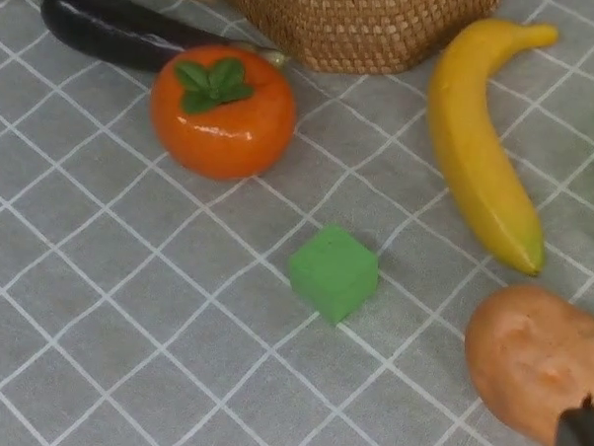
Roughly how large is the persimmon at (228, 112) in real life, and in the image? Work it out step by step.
Physical size ≈ 8.4 cm
Opposite edges: (151, 112), (295, 112)
Size in the image = 295 - 151 = 144 px
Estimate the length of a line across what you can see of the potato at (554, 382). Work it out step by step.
Physical size ≈ 6.4 cm
Opposite edges: (524, 434), (593, 317)
Size in the image = √((593 - 524)² + (434 - 317)²) = 136 px
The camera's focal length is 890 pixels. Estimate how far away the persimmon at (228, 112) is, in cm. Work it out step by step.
Depth = focal length · physical size / size in the image = 890 · 8.4 / 144 = 51.9 cm
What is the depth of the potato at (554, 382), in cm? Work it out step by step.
Depth = focal length · physical size / size in the image = 890 · 6.4 / 136 = 41.9 cm
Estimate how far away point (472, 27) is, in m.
0.564
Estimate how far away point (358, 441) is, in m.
0.459
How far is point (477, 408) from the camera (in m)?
0.462
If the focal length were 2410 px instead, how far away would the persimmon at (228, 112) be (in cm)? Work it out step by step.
Depth = focal length · physical size / size in the image = 2410 · 8.4 / 144 = 140.6 cm
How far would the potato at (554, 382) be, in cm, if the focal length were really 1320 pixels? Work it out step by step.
Depth = focal length · physical size / size in the image = 1320 · 6.4 / 136 = 62.1 cm
